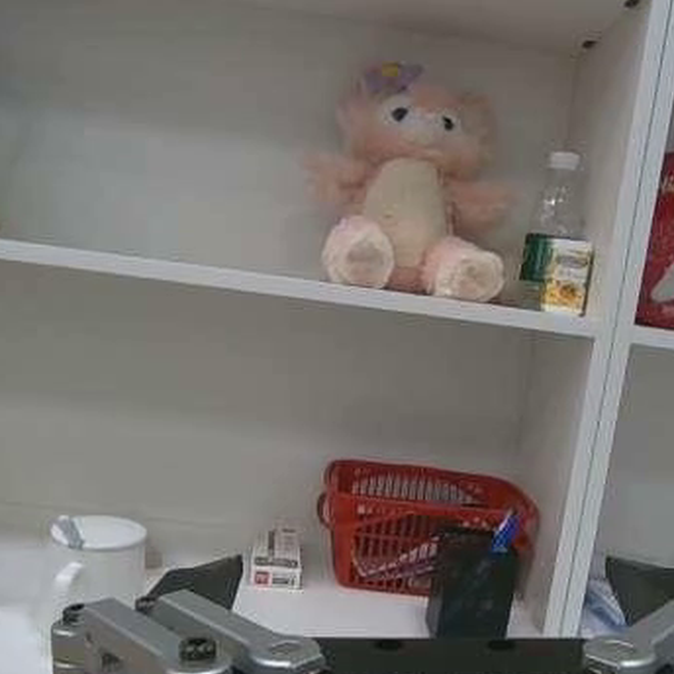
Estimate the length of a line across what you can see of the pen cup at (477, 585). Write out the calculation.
Real size ≈ 8.4 cm
Opposite edges: (431, 578), (514, 591)
Size in pixels = √((514 - 431)² + (591 - 578)²) = 84 px
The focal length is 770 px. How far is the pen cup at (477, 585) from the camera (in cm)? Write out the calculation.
Depth = focal length × real size / size in pixels = 770 × 8.4 / 84 = 77.0 cm
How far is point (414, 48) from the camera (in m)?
0.95
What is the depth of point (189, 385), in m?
1.01
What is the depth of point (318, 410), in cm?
102.3
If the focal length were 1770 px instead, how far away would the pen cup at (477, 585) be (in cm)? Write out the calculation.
Depth = focal length × real size / size in pixels = 1770 × 8.4 / 84 = 177.0 cm
